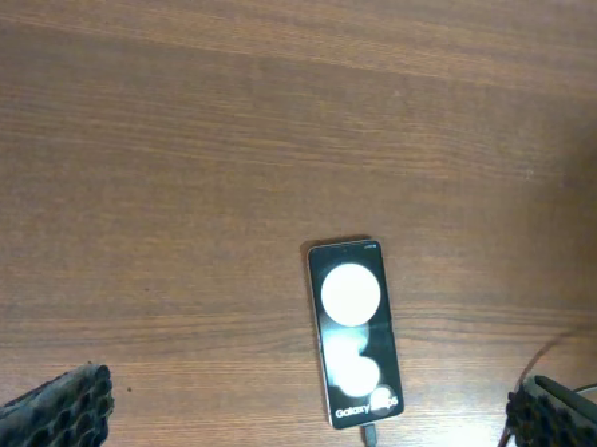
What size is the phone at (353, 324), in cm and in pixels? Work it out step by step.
Physical size ≈ 16.6 cm
Edge pixels: (342, 242), (368, 422)
Size in pixels = √((368 - 342)² + (422 - 242)²) = 182 px
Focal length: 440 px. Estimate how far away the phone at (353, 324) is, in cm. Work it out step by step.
Depth = focal length · physical size / size in pixels = 440 · 16.6 / 182 = 40.1 cm
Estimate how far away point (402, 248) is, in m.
0.423
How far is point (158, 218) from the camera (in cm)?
37.4
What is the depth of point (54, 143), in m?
0.360
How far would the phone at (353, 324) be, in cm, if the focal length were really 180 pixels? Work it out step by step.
Depth = focal length · physical size / size in pixels = 180 · 16.6 / 182 = 16.4 cm
